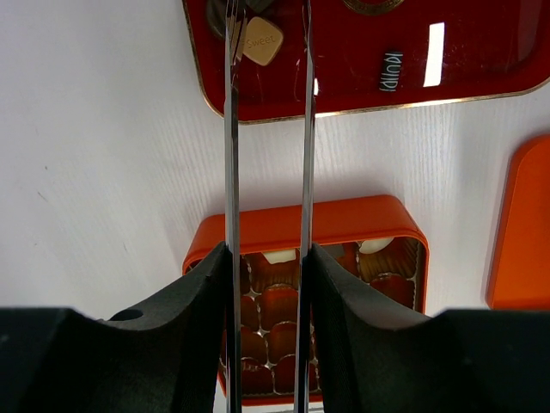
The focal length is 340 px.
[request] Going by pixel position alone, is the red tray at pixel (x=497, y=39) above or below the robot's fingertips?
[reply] The red tray at pixel (x=497, y=39) appears above the robot's fingertips in the image.
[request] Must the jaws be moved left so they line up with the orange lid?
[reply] No
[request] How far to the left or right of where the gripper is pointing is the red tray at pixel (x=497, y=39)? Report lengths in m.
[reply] Estimate: 0.152 m right.
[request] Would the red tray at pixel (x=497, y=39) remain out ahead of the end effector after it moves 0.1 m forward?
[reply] Yes
